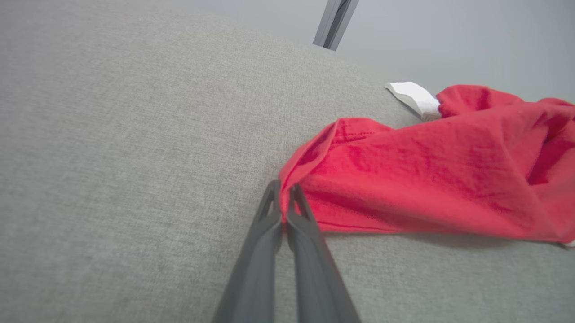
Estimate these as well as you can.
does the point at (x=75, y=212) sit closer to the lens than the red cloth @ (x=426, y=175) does yes
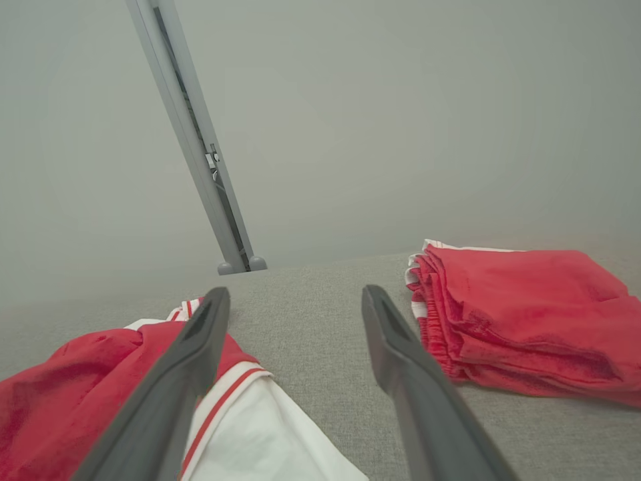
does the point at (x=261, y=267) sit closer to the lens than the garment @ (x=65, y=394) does no
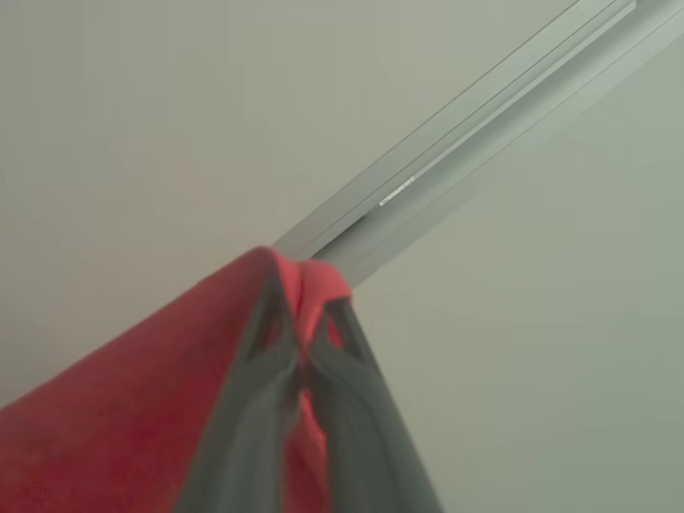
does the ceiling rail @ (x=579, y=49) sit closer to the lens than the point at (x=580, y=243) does yes
